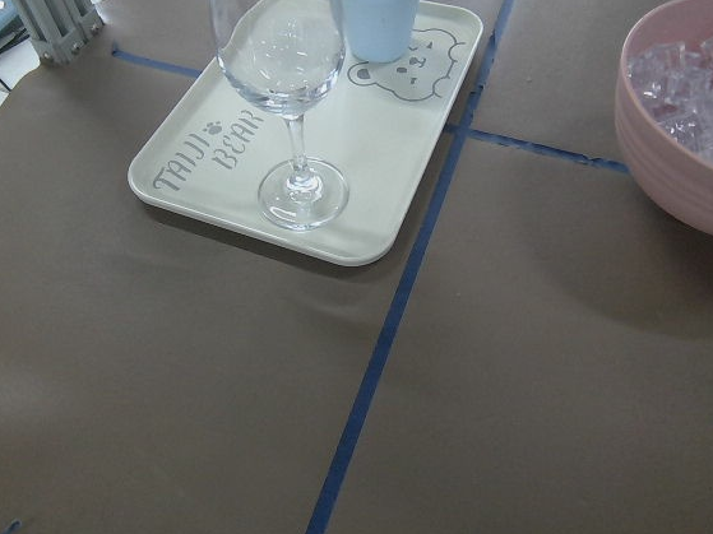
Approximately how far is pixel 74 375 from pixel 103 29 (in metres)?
0.374

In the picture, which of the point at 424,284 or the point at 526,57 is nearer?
the point at 424,284

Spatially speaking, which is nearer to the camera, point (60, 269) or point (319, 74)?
point (319, 74)

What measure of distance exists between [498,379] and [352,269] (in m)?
0.124

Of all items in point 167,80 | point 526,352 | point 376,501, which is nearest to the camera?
point 376,501

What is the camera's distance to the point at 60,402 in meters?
0.375

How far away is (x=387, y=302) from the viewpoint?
40.9cm

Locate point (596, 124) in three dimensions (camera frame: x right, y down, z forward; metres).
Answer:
(0.198, -0.118, 0.495)

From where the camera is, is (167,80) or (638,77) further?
(167,80)

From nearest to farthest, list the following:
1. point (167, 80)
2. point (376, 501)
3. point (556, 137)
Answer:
point (376, 501), point (556, 137), point (167, 80)

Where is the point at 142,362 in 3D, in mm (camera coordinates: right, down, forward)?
(-141, 63, 389)

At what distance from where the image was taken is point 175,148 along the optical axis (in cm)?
49.0

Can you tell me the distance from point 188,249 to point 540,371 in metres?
0.260

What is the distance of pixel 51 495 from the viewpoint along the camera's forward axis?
13.56 inches

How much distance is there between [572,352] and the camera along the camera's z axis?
38.6 cm

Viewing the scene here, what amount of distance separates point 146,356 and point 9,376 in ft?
0.296

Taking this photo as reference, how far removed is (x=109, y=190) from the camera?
1.541 feet

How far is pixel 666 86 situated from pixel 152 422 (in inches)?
16.23

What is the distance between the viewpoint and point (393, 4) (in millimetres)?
484

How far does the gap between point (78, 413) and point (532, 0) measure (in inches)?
21.49

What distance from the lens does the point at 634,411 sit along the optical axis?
0.364 metres

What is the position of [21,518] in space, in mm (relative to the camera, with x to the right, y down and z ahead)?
(-193, 145, 338)

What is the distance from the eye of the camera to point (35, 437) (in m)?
0.363
